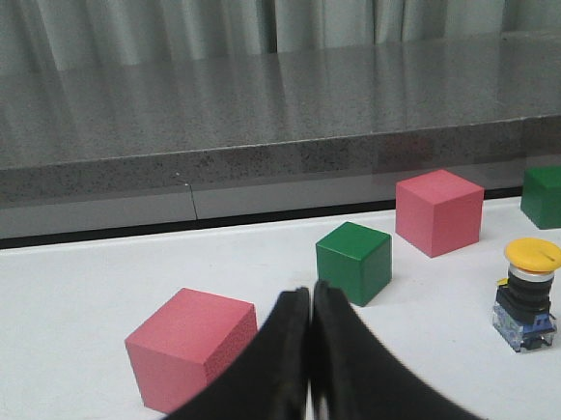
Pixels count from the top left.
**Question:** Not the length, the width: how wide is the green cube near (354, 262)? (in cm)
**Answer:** 6.6 centimetres

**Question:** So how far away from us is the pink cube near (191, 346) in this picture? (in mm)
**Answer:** 295 millimetres

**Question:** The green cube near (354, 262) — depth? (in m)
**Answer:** 0.388 metres

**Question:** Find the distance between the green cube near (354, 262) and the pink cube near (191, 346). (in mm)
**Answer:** 150 millimetres

